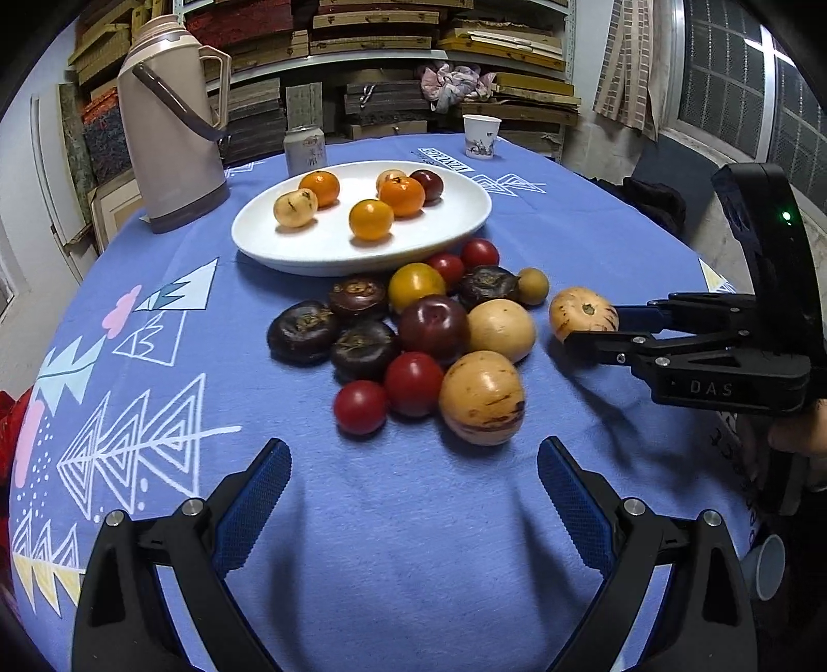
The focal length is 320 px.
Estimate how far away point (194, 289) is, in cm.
24.8
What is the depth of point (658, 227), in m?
0.358
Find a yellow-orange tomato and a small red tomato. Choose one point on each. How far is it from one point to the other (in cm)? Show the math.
Yellow-orange tomato: pixel (371, 218), depth ≈ 24.8 cm
Small red tomato: pixel (360, 405), depth ≈ 14.5 cm
Offset across the image ≈ 13.7 cm
Depth offset = 24.8 - 14.5 = 10.3 cm
Total distance = sqrt(offset across the image^2 + depth offset^2) = sqrt(13.7^2 + 10.3^2) = 17.1 cm
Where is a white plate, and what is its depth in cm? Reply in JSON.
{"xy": [311, 246], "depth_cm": 27.0}
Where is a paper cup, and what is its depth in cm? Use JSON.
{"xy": [480, 129], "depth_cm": 46.5}
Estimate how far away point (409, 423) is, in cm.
16.3
